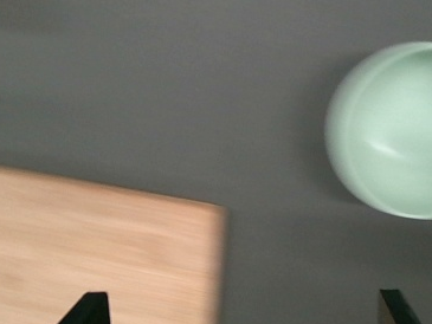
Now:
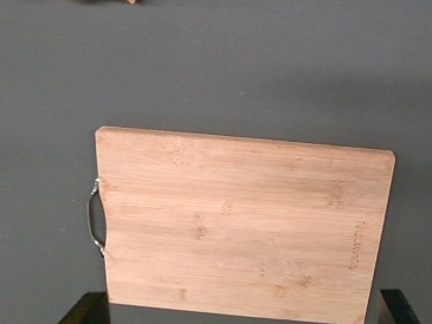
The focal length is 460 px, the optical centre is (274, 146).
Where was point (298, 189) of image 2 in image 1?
[113, 241]
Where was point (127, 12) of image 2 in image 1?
out of view
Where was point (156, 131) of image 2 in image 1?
out of view
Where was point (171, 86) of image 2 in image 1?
out of view
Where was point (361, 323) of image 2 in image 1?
out of view
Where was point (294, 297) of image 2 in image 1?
out of view
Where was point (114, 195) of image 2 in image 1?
out of view
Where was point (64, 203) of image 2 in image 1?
out of view
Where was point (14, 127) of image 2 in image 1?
out of view
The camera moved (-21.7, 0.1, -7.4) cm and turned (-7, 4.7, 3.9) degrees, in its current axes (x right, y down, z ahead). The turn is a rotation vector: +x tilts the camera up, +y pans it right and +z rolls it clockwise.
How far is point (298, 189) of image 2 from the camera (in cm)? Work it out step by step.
In image 1: (113, 241)
Lens distortion: small
With the camera's turn undone = (113, 241) rotated by (7, -4.7, -3.9) degrees = (78, 198)
Shift in x = 78 - 298 = -220 px
Pixels from centre = 78 - 274 = -196 px
Depth = (focal length × move right - pixels from centre × move ahead) / shift = (460 × (-21.7) - (-196) × (-7.4)) / (-220) = (-9982 - 1450.4) / (-220) = -11432.4 / (-220) = 52.0 cm
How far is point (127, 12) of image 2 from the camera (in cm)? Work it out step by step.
In image 1: out of view, so can't triangulate
Depth ≈ 46.8 cm
